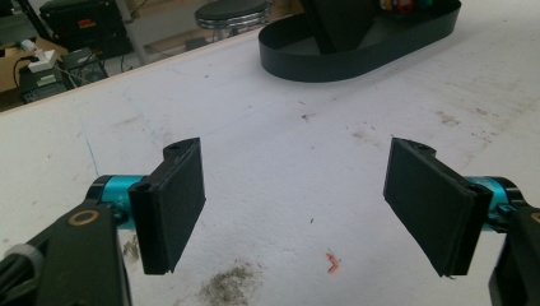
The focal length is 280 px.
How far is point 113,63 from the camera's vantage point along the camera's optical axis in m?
2.266

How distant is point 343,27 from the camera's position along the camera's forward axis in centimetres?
32.6

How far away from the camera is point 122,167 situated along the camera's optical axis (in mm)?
225

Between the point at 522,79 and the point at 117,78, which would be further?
the point at 117,78

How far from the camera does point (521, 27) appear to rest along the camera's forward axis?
0.353 metres

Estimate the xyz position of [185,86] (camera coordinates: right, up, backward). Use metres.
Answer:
(-0.101, 0.080, -0.330)

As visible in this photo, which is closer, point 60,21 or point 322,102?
point 322,102

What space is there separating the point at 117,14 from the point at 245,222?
101.65 inches

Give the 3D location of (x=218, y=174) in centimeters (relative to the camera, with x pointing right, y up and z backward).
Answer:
(-3.9, -1.6, -20.7)

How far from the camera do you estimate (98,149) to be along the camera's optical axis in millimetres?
249

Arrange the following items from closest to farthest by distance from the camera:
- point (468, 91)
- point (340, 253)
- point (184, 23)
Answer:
point (340, 253) < point (468, 91) < point (184, 23)

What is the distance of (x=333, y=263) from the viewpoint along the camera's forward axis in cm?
14.5

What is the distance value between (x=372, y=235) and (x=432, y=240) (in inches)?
3.11

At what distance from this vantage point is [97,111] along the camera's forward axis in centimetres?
30.7

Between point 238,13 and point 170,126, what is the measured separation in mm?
953

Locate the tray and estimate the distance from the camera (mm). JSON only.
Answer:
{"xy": [357, 60], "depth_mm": 286}

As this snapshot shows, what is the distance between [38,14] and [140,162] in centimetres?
290.8

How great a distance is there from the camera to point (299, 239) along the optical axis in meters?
0.159
